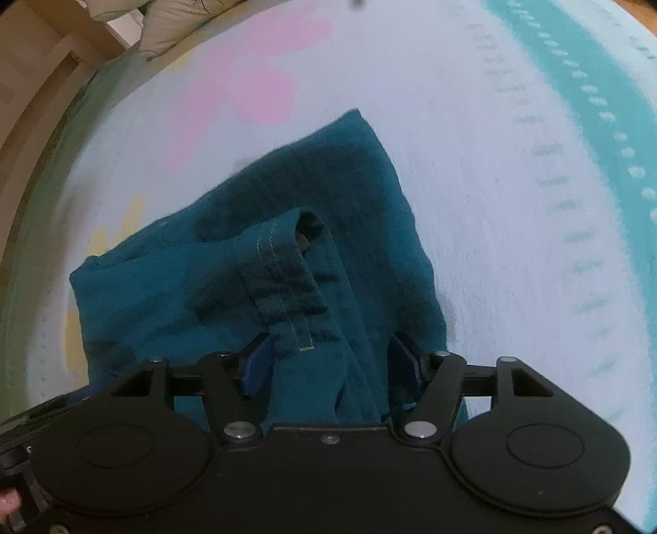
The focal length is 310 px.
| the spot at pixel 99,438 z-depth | 4 cm |
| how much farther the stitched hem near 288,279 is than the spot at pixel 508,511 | 9 cm |
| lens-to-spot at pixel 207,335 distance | 15 cm |
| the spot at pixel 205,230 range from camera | 16 cm |
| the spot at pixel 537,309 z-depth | 14 cm |
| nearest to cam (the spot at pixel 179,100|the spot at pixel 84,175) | the spot at pixel 179,100 |
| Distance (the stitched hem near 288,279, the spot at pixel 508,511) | 11 cm |
